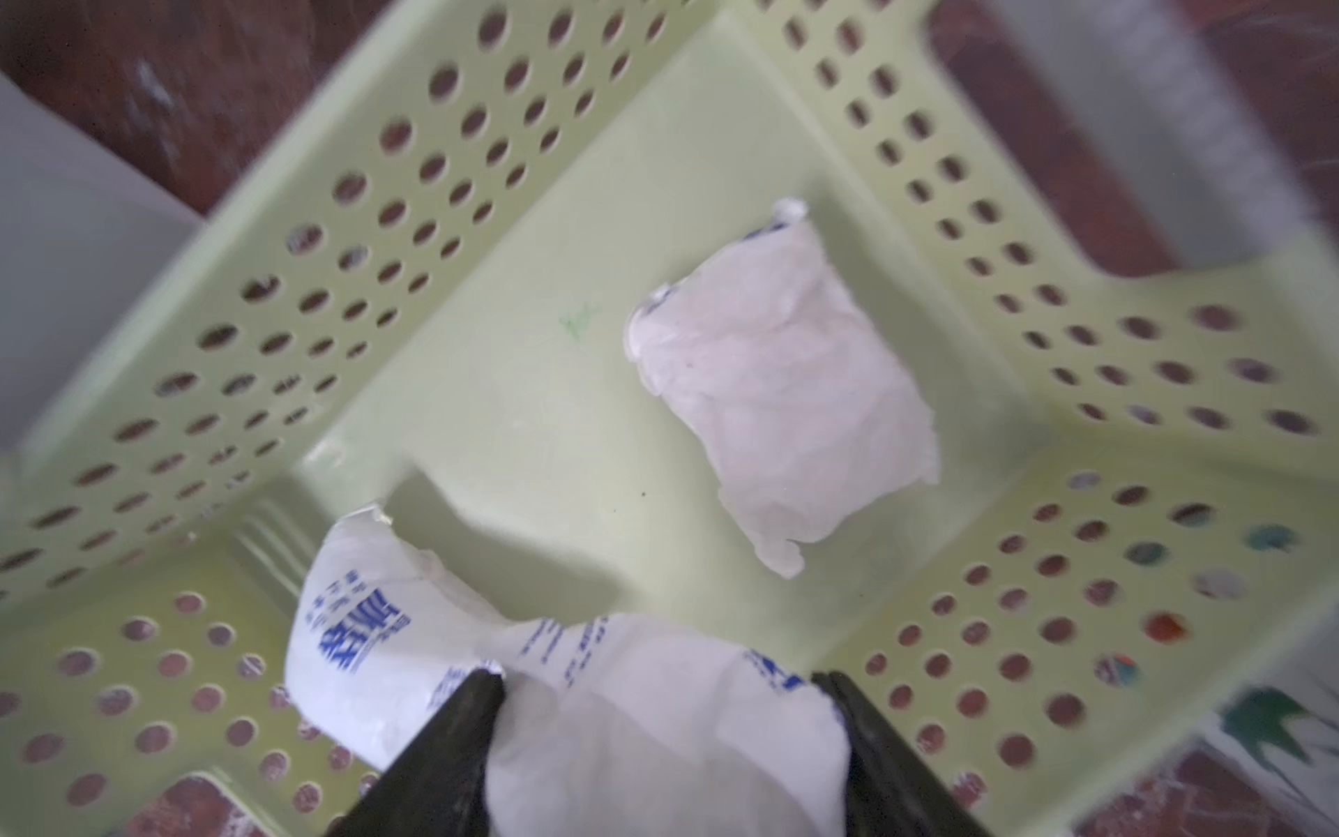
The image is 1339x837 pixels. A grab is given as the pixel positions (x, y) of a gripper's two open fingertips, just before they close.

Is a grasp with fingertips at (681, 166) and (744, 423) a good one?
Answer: No

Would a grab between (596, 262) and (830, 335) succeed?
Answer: No

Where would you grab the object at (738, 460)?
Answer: [[674, 470], [883, 314]]

